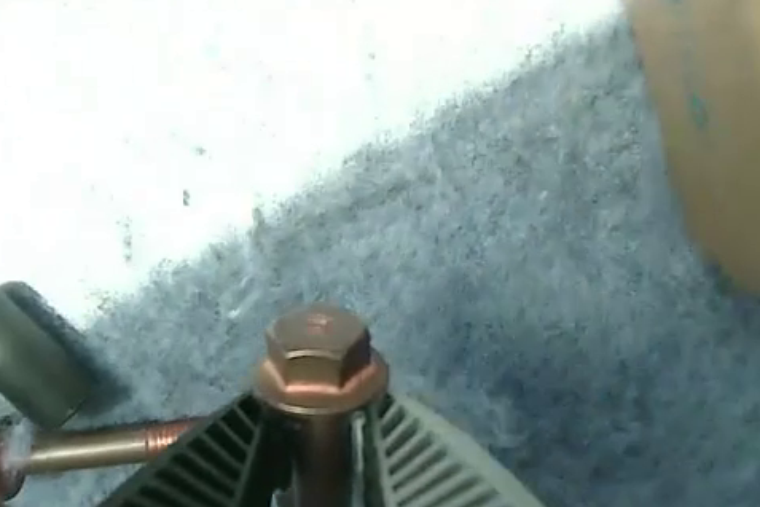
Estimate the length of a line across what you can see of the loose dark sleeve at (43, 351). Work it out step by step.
Actual span ≈ 2.2 cm
Opposite edges: (3, 394), (70, 324)
Apparent span = sqrt((70 - 3)^2 + (394 - 324)^2) = 97 px
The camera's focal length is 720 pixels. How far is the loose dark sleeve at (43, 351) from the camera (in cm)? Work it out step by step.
Distance = focal length * actual span / apparent span = 720 * 2.2 / 97 = 16.3 cm
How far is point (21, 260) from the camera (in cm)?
17.1
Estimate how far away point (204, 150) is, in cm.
15.9
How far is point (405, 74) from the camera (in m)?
0.151
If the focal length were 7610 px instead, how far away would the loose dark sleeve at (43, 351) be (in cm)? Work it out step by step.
Distance = focal length * actual span / apparent span = 7610 * 2.2 / 97 = 172.6 cm
